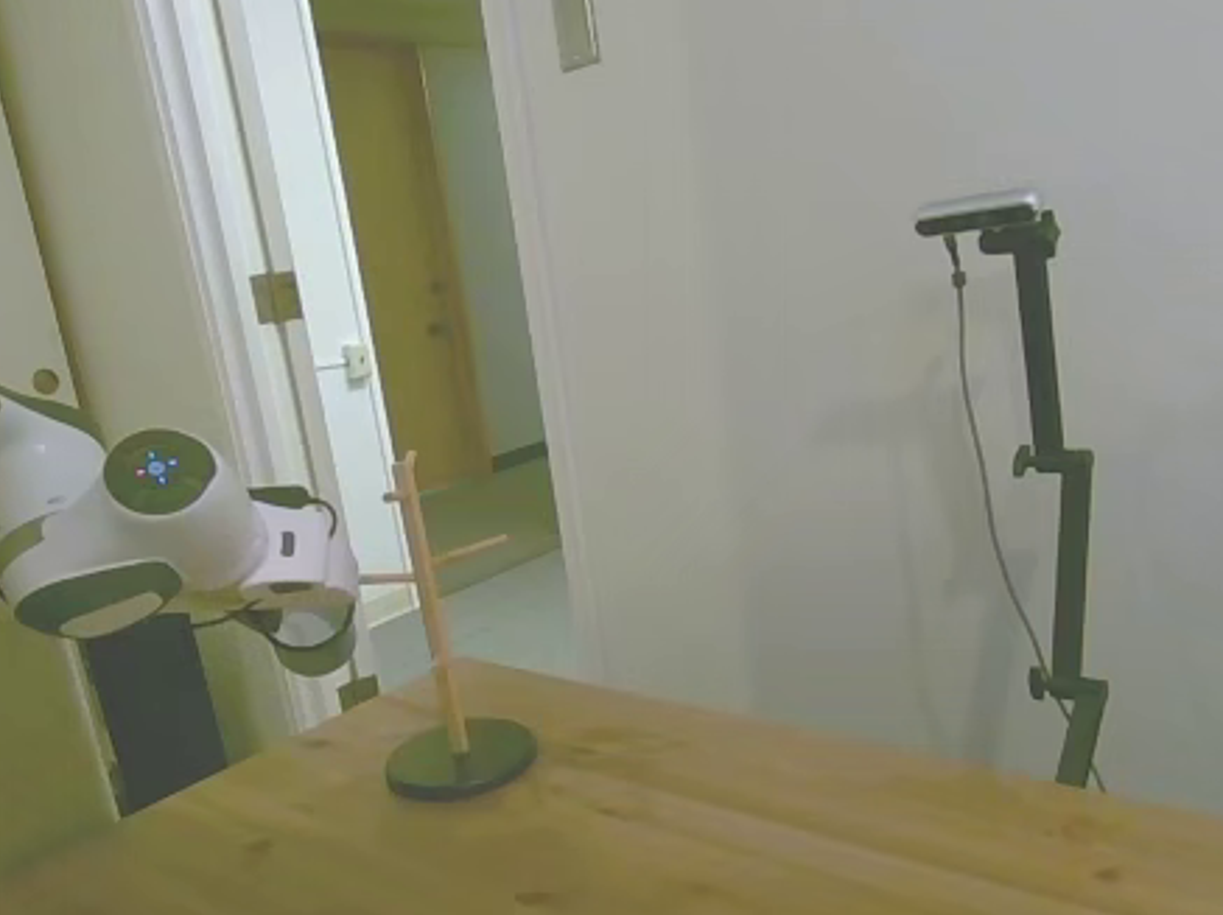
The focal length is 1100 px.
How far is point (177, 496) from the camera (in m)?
0.743
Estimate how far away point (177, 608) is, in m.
0.949
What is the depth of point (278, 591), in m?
0.886
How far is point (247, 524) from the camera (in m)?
0.818
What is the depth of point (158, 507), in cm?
73.8
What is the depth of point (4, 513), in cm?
76.5
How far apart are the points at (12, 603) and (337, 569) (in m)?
0.245
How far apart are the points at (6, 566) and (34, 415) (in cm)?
11.0
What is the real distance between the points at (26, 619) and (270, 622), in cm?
27.5
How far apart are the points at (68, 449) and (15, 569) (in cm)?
9.6
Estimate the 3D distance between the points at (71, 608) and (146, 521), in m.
0.085
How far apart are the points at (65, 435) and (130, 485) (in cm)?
10.3
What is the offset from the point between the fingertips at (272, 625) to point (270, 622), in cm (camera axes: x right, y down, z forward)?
1.2, -0.6, -4.4
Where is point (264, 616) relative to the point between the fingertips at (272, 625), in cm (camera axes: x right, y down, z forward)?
1.1, -1.3, -5.9
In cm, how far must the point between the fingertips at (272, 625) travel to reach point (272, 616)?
6.2
